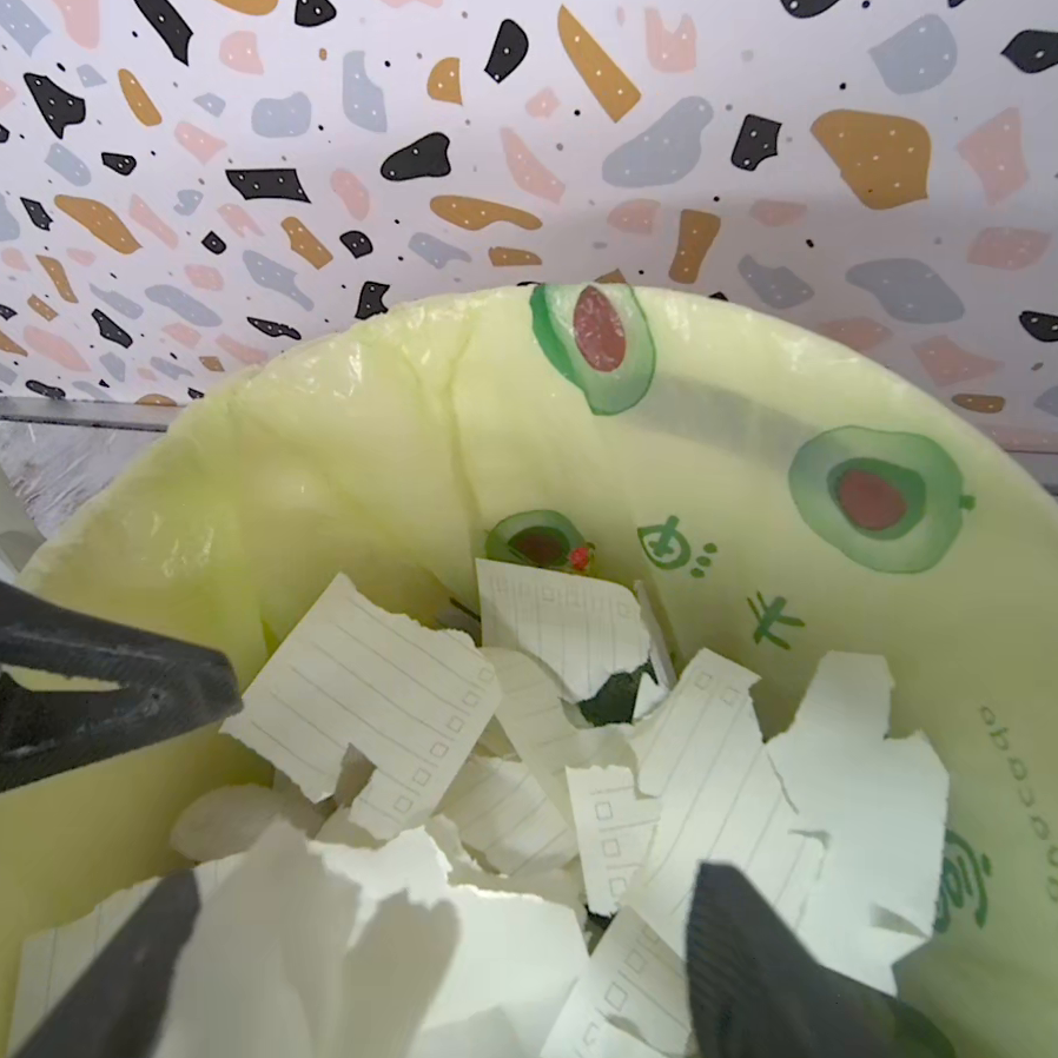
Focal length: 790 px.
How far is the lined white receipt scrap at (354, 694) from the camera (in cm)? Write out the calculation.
Actual size: about 6.9 cm
Opposite edges: (282, 644), (460, 767)
Apparent size = sqrt((460 - 282)^2 + (767 - 644)^2) = 216 px
Depth = focal length * actual size / apparent size = 790 * 6.9 / 216 = 25.2 cm
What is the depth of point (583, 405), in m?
0.229
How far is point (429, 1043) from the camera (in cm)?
18.5
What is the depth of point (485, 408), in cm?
24.7
